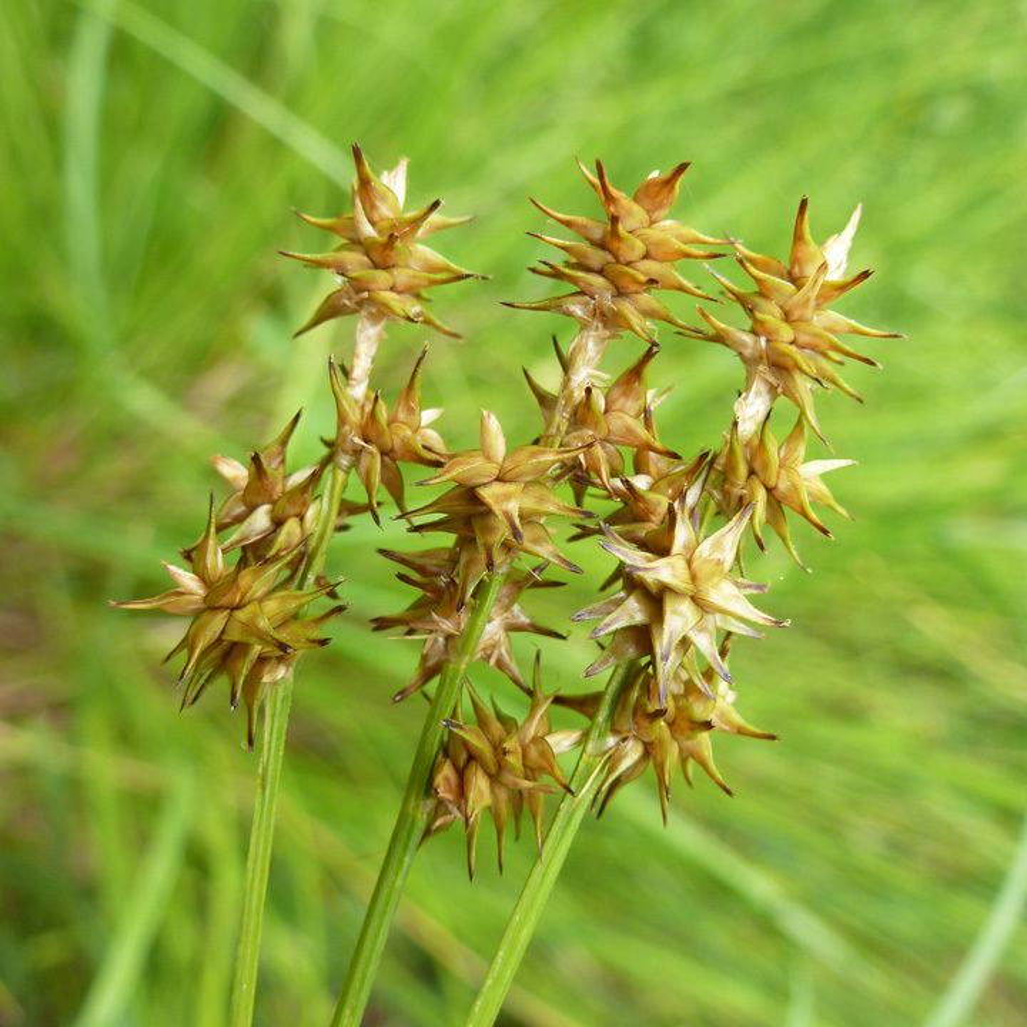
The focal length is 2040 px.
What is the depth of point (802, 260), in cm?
8.1
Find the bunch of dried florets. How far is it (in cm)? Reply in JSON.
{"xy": [300, 498], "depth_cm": 8.2}
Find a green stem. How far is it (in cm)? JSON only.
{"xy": [281, 712], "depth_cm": 8.1}
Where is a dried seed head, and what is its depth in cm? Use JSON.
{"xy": [237, 619], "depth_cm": 7.9}
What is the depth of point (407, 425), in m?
0.082
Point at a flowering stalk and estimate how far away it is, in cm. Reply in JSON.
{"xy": [681, 507], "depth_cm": 7.8}
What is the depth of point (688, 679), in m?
0.082
